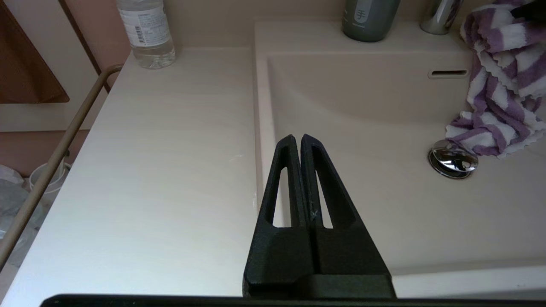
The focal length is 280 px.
Prompt: What is the distance between the camera and the towel at column 499, row 98 in inches? No need to be exact.
Response: 17 inches.

Prompt: please estimate depth for the counter at column 161, row 178
I need it in inches. No need to be exact.
Response: 13 inches.

Prompt: The surface at column 26, row 293 or the surface at column 390, row 102: which one is farther away from the camera?
Response: The surface at column 390, row 102.

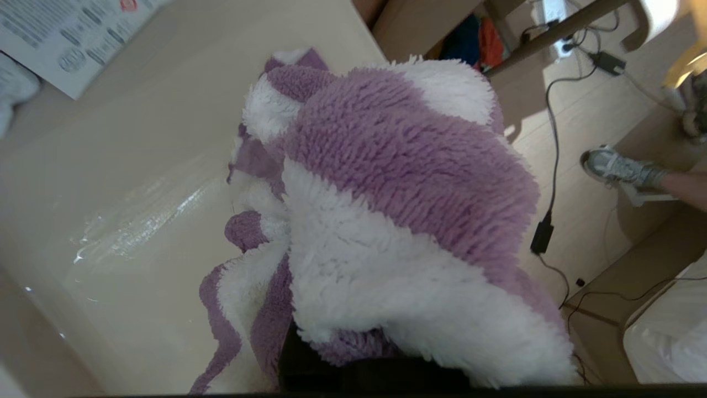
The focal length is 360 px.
Prompt: What is the distance between the camera and the counter at column 138, row 165 in inches? No need to be exact.
Response: 12 inches.

Prompt: please estimate depth for the surface at column 186, row 188
I need it in inches. No need to be exact.
Response: 13 inches.

Prompt: The surface at column 615, row 313 or the surface at column 126, row 172: which one is farther away from the camera?
Response: The surface at column 615, row 313.

